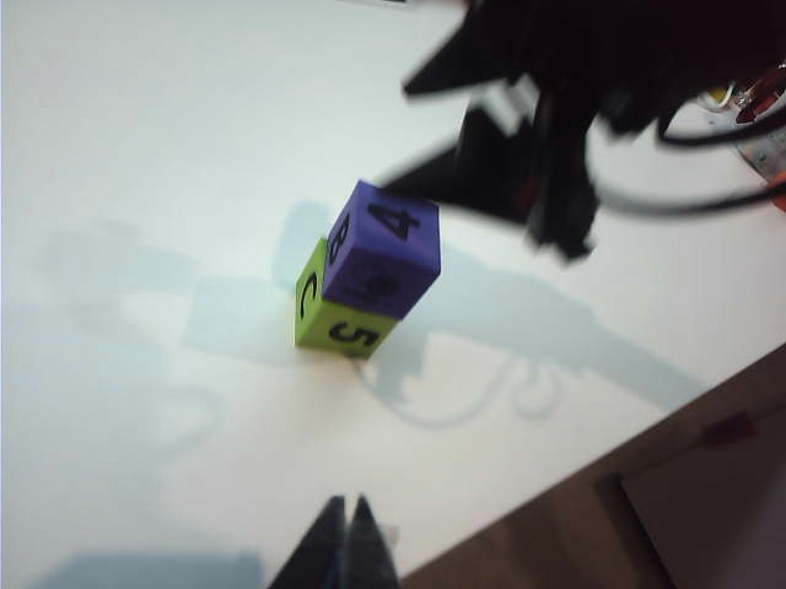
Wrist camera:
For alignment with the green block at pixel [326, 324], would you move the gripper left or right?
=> Left.
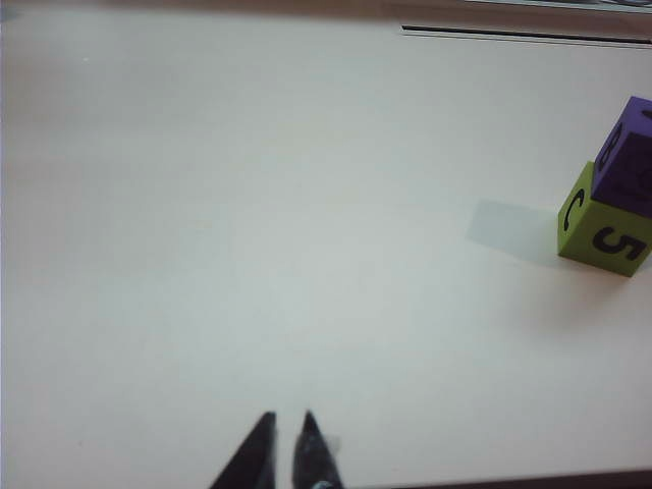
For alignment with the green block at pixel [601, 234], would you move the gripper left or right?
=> Right.
